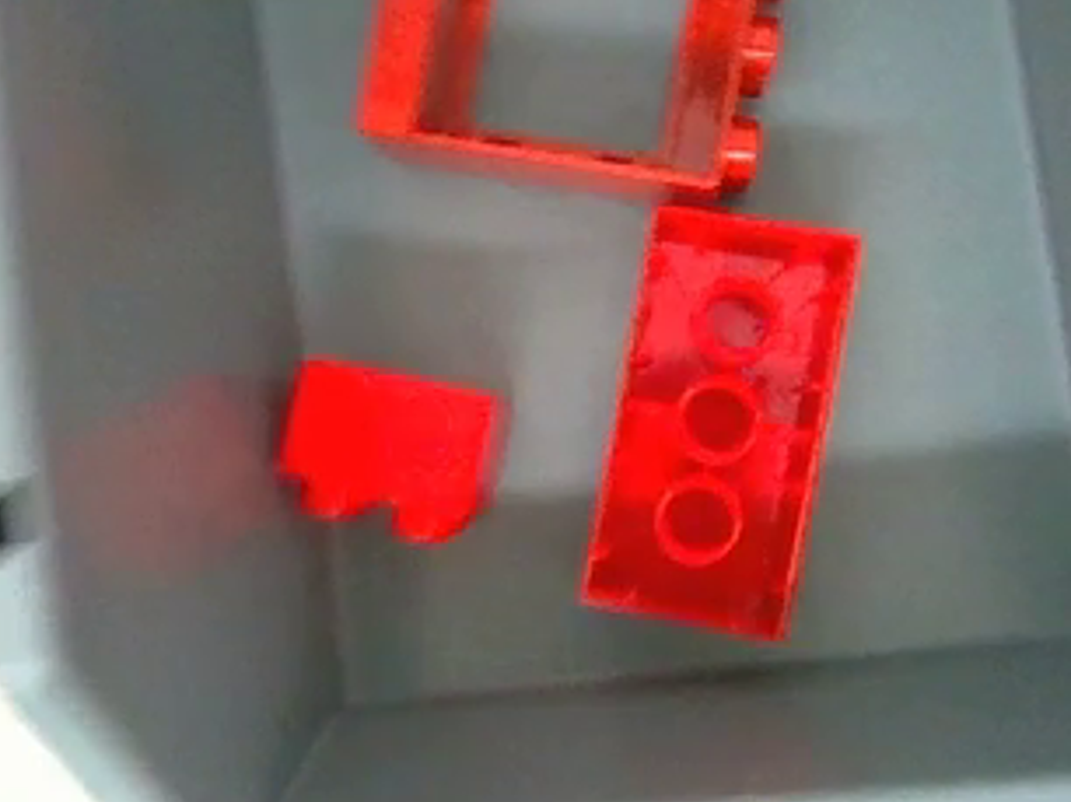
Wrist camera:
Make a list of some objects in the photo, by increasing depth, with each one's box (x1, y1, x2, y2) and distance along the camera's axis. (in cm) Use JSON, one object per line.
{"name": "red lego brick", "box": [581, 207, 861, 637], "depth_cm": 21.4}
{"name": "red lego brick", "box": [280, 361, 500, 543], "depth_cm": 21.9}

